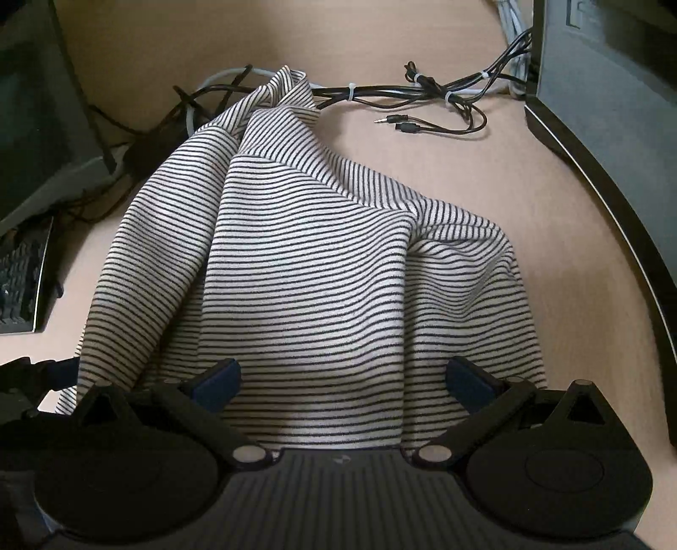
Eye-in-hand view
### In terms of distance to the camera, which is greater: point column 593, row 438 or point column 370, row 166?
point column 370, row 166

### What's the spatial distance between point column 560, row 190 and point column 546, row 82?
approximately 0.112 m

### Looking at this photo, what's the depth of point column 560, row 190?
approximately 0.207 m

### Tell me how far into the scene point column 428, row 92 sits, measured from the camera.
approximately 0.285 m

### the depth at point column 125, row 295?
approximately 0.140 m

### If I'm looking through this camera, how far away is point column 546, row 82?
approximately 0.203 m

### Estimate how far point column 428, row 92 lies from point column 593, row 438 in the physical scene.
approximately 0.341 m

